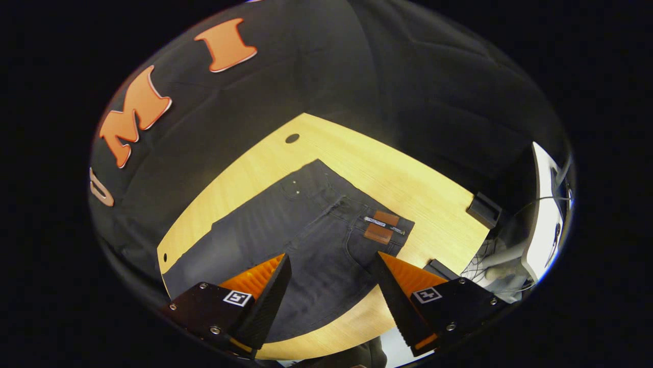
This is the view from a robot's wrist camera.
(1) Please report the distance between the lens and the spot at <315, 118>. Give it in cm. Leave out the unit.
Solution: 63.2
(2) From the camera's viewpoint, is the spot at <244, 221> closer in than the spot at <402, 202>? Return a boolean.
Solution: False
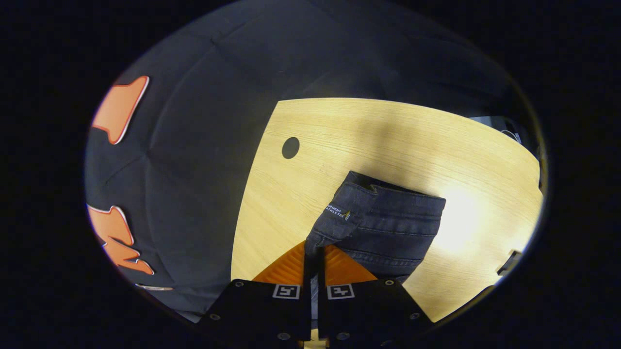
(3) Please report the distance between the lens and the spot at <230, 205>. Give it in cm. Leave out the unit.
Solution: 44.4
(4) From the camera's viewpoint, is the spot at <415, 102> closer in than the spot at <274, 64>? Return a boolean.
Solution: False
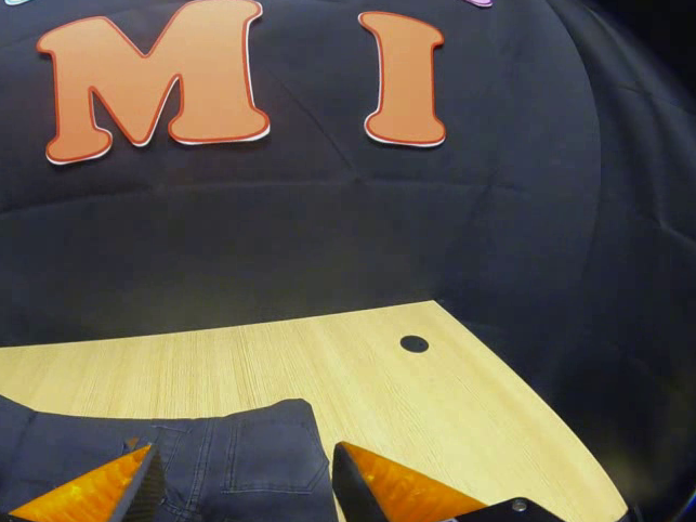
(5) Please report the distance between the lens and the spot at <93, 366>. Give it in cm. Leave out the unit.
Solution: 47.5
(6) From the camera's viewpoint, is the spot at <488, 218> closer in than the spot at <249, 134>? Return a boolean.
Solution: False
